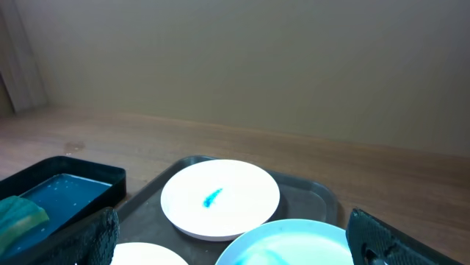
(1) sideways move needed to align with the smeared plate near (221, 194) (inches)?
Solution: 0.8 in left
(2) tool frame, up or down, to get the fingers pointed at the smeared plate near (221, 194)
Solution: Down
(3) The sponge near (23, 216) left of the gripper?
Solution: Yep
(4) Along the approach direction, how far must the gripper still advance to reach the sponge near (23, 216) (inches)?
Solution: Around 6.9 in
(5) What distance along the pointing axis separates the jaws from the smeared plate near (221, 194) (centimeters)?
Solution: Around 24.4 cm
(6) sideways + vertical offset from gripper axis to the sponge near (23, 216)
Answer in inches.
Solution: 11.5 in left, 6.8 in down
